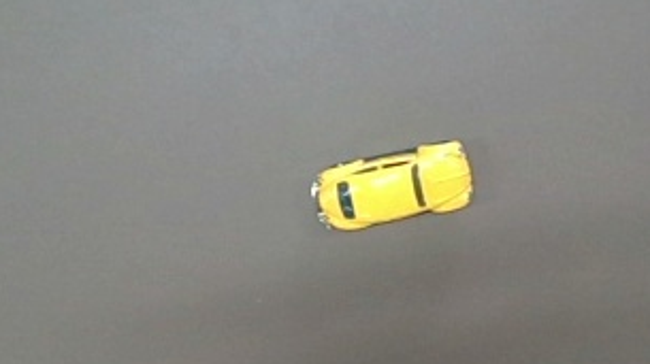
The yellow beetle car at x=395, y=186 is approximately 4.3 centimeters in width.
